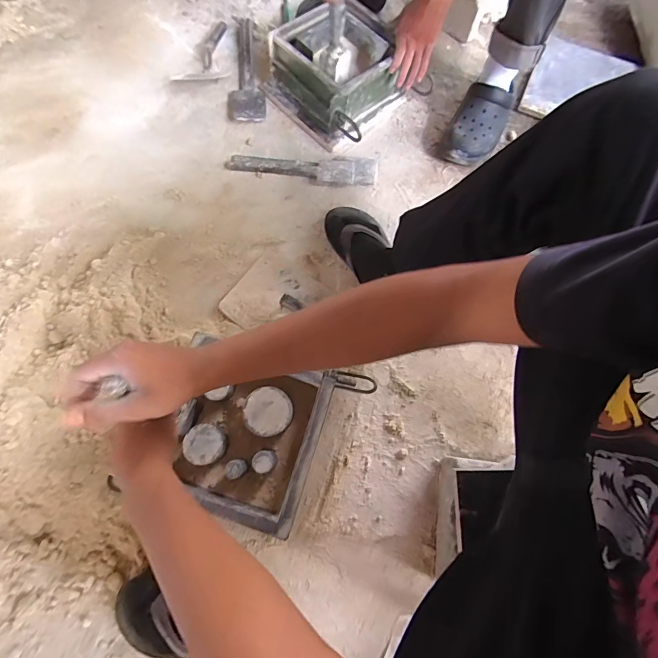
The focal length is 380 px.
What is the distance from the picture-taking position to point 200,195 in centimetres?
82.3

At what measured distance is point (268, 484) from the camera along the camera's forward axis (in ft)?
1.990

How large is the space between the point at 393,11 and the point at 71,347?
1.122 m

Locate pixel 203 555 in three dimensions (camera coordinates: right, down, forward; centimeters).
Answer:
(-9.9, 17.8, 30.2)

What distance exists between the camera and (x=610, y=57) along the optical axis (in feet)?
3.112

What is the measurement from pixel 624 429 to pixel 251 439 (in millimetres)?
494

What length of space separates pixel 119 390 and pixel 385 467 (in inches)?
19.19

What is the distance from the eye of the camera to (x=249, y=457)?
2.015 ft

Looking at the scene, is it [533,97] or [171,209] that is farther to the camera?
[533,97]

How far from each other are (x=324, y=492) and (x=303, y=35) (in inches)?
35.78

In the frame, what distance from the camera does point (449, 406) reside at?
0.718 m

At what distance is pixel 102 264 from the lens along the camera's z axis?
740 mm

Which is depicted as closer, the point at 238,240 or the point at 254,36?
the point at 238,240

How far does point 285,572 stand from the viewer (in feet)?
2.070

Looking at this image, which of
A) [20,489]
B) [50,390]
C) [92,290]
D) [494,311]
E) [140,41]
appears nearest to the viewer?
[494,311]

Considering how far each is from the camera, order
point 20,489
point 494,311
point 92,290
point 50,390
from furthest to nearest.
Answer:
point 92,290 > point 50,390 > point 20,489 > point 494,311

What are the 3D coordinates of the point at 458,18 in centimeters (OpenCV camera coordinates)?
(32.3, -77.4, 94.3)

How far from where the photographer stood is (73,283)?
29.39 inches

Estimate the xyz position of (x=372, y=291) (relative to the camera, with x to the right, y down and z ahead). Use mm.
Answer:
(38, -33, 337)

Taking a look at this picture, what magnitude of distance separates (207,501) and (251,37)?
40.36 inches

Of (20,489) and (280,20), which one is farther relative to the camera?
(280,20)

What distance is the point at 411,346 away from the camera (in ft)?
1.157

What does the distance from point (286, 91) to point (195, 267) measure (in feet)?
1.512
